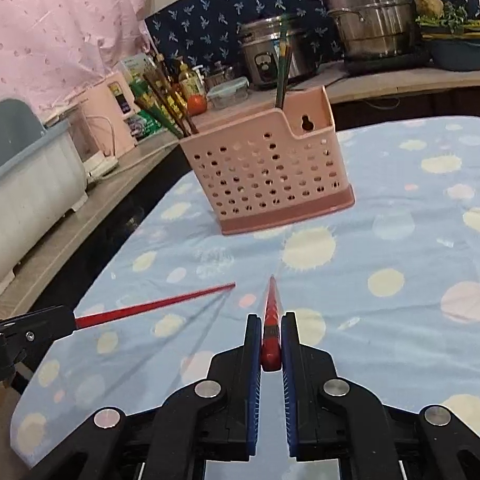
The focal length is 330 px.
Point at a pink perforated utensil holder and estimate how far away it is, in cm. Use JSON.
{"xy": [268, 167], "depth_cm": 37.9}
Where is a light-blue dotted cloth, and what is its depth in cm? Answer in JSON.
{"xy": [461, 286], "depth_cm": 24.9}
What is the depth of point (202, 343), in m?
0.305
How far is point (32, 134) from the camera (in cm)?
59.9
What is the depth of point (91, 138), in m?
0.792
